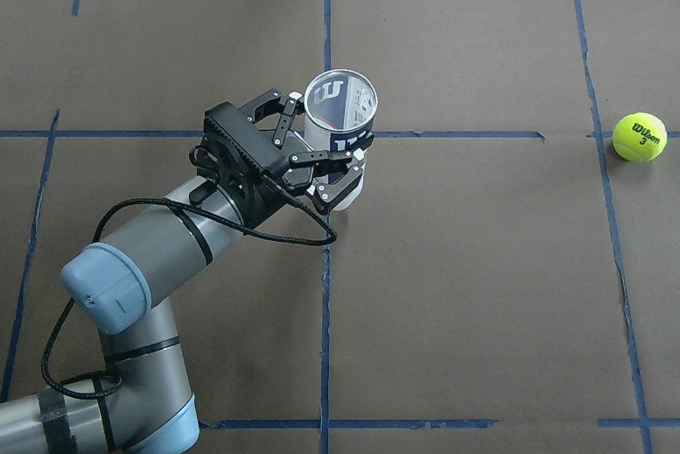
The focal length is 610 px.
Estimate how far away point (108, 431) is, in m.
0.57
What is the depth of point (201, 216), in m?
0.55
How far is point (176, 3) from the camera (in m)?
0.98
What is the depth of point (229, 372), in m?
0.78
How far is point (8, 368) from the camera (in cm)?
77.3
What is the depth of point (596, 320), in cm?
80.2
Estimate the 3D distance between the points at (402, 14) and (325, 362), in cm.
55.4
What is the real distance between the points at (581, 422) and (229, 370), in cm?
44.5
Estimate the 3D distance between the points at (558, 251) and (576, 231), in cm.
4.1
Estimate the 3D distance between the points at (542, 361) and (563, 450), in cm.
10.8
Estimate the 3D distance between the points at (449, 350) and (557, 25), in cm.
54.3
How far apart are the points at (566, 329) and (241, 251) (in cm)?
44.2
